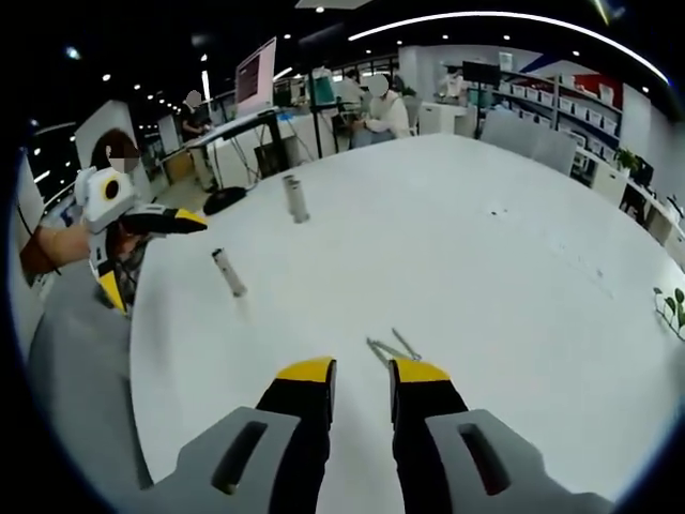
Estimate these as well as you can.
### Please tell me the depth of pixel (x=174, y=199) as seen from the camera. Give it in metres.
2.953

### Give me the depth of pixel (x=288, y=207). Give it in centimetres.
39.4

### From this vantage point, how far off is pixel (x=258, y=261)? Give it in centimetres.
28.7

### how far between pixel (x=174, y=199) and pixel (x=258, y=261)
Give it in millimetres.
4166

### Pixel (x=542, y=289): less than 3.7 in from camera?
no

